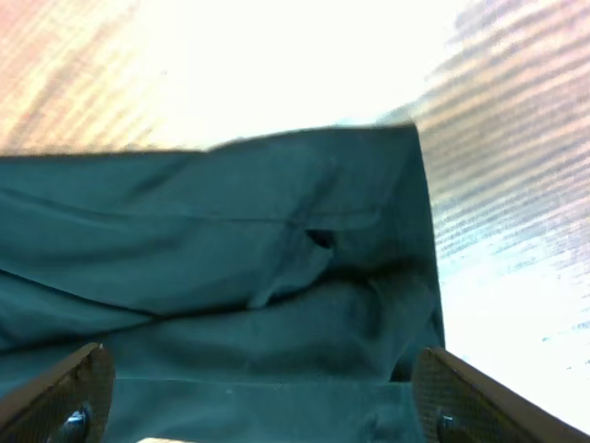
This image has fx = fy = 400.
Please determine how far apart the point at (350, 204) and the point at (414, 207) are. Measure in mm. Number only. 35
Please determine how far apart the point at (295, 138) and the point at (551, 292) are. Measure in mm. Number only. 167
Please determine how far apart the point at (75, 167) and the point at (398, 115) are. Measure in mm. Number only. 211
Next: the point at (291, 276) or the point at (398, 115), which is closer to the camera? point at (398, 115)
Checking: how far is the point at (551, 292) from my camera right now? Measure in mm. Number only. 233
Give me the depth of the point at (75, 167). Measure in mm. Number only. 260
